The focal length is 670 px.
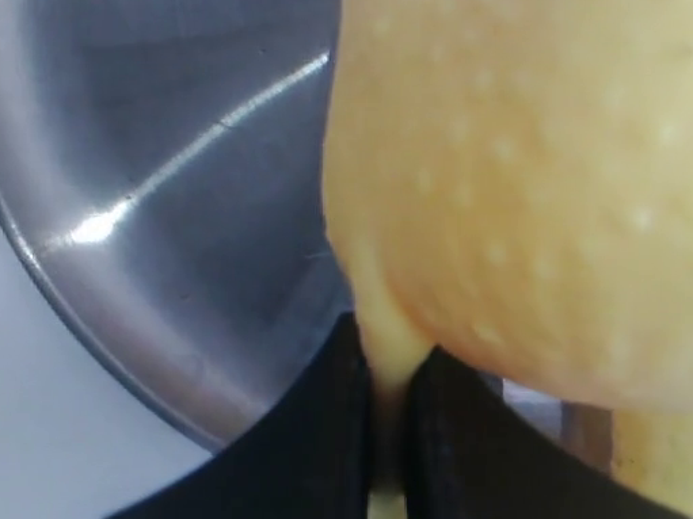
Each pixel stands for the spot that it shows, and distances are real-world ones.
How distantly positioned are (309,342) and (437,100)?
0.332ft

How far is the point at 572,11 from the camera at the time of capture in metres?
0.069

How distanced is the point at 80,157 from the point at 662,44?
5.67 inches

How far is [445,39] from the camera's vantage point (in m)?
0.077

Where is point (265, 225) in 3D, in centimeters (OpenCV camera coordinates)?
(-2.0, -0.9, 16.8)

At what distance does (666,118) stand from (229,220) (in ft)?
0.396

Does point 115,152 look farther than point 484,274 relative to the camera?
Yes

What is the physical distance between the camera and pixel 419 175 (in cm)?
8.0

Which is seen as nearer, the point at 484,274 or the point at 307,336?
the point at 484,274

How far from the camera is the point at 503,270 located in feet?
0.247

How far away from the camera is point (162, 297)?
0.562 ft

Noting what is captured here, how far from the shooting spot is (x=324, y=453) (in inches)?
2.87

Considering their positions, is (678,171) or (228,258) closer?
(678,171)

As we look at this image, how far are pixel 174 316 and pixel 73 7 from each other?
8.1 centimetres

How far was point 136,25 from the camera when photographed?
167mm

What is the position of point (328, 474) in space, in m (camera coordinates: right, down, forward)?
(-0.002, 0.021, 0.068)

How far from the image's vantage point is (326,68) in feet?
0.525

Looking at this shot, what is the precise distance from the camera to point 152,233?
0.171 metres

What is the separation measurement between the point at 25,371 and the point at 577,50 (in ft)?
0.550

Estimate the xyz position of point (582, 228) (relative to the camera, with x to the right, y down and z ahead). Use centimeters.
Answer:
(2.5, -0.3, 6.9)

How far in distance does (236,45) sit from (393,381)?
10.3 cm
